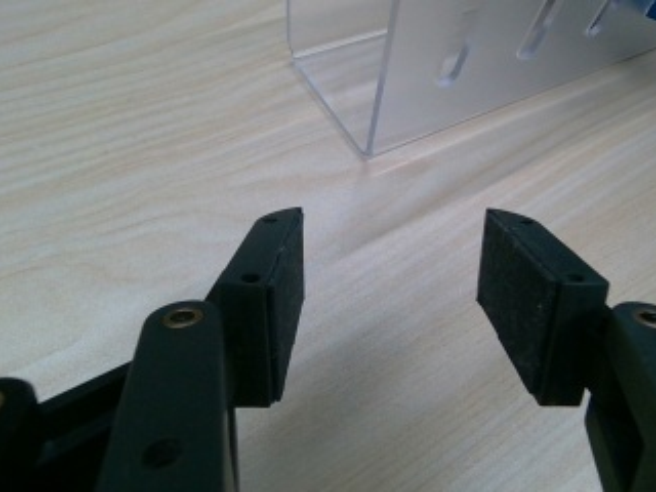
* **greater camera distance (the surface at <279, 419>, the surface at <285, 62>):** the surface at <285, 62>
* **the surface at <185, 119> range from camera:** 17.7 cm
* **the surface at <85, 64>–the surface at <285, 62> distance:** 8.1 cm
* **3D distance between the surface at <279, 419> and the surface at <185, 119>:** 11.8 cm
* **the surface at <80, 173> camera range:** 16.1 cm
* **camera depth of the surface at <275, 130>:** 17.7 cm
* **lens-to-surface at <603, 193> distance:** 17.0 cm
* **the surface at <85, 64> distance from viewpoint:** 18.9 cm
